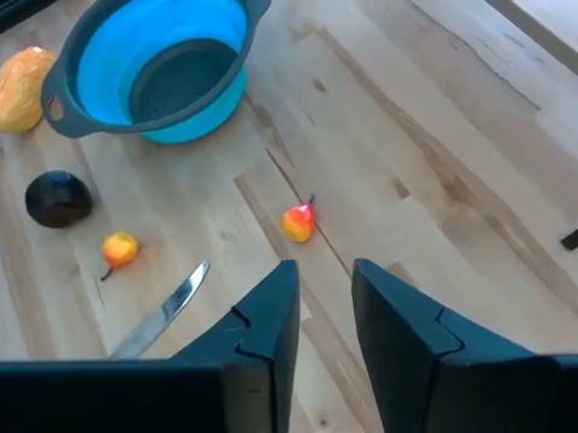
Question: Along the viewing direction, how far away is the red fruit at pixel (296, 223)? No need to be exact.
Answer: 0.34 m

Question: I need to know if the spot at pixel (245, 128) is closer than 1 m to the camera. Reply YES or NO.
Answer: YES

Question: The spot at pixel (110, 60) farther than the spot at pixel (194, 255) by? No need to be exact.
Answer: 0.06 m

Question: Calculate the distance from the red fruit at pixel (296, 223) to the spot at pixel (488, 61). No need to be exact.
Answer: 0.25 m

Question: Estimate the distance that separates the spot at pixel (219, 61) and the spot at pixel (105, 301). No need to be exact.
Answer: 0.28 m

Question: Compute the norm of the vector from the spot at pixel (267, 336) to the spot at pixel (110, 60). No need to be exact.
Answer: 0.45 m

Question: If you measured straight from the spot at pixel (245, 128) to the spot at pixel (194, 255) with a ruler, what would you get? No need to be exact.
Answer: 0.14 m

